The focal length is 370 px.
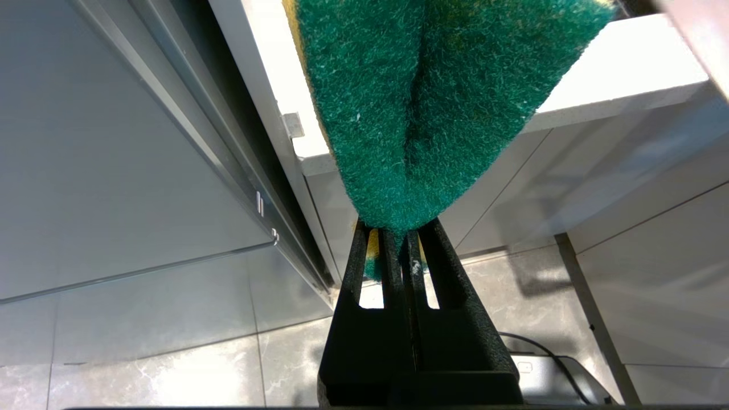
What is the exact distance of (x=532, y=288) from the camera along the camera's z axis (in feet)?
3.329

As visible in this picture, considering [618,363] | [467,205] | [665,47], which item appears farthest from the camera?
[618,363]

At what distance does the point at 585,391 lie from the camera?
78.7cm

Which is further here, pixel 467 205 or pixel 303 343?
pixel 303 343

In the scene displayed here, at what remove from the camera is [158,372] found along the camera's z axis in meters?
1.016

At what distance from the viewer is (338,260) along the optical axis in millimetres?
731

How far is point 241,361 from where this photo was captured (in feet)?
3.391

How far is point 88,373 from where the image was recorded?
100.9 centimetres

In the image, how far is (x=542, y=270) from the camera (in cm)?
103.2

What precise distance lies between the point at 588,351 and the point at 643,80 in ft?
2.672

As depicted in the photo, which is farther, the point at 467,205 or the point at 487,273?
the point at 487,273

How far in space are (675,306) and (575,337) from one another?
26.2 cm

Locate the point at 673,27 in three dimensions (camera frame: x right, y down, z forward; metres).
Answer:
(0.350, -0.210, 0.419)

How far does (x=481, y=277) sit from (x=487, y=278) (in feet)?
0.056

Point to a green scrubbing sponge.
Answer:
[433, 102]

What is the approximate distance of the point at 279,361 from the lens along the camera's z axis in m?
1.038

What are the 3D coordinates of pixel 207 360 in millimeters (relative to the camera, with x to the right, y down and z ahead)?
(-445, 420, 1032)

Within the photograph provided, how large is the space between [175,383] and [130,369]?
133 millimetres
